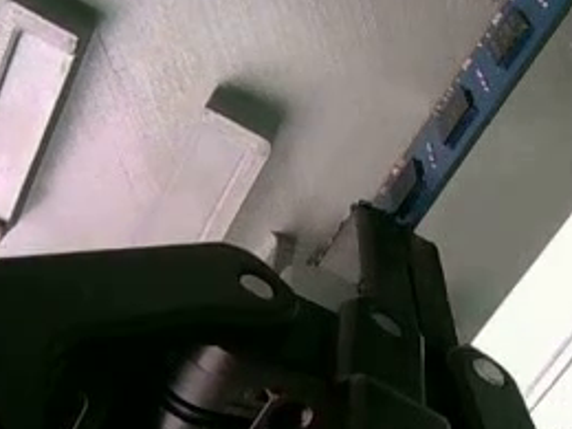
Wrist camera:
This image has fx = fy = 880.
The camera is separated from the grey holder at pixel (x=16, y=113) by 20.4cm.
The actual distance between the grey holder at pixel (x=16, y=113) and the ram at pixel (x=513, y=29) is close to 11.2cm.
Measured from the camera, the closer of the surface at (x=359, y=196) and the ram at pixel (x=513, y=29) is the ram at pixel (x=513, y=29).
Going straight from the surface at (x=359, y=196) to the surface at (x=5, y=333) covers 13.6cm.
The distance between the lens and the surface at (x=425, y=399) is 12.0cm.
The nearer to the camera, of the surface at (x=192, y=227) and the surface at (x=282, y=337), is the surface at (x=282, y=337).
